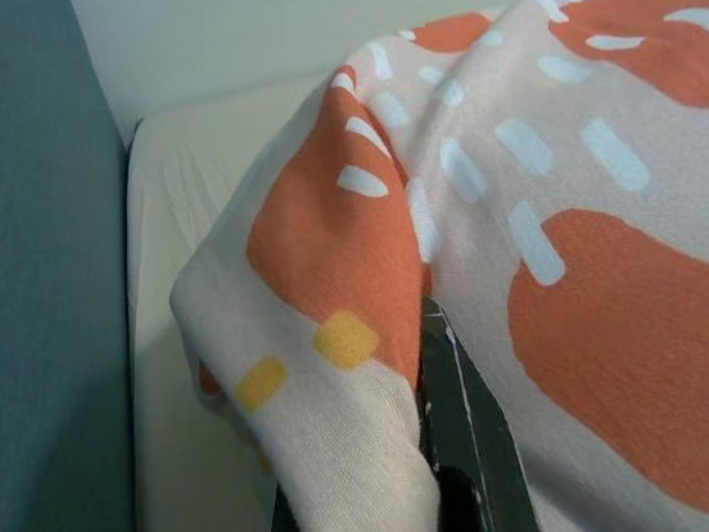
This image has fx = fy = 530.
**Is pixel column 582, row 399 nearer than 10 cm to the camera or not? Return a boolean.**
True

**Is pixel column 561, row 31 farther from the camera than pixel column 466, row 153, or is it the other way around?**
pixel column 561, row 31

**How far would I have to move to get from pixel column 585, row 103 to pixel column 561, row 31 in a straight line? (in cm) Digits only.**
3.3

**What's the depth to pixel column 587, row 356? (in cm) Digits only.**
8.6

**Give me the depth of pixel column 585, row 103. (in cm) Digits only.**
11.3

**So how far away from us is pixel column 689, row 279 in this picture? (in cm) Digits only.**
8.8

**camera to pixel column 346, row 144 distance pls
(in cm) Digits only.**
10.3

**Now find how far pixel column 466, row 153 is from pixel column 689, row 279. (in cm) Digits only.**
4.9

